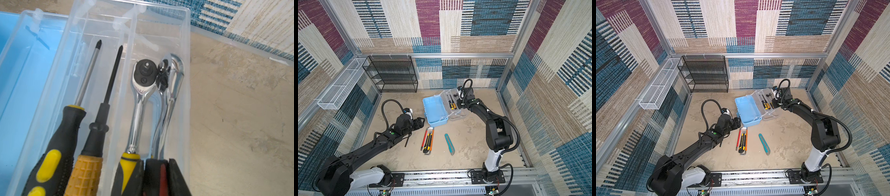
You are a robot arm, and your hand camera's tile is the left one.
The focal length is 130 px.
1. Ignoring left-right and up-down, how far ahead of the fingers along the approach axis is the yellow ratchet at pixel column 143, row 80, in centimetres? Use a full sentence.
Measured along the approach axis, the fingertips are short of the yellow ratchet at pixel column 143, row 80 by 6 cm.
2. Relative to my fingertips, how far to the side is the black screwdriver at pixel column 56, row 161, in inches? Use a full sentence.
Relative to the jaws, the side-to-side position of the black screwdriver at pixel column 56, row 161 is 3 in left.
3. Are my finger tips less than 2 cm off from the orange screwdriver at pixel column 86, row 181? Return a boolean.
False
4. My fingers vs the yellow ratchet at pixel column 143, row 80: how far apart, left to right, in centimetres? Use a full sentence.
Measured sideways from the fingers, the position of the yellow ratchet at pixel column 143, row 80 is 1 cm left.
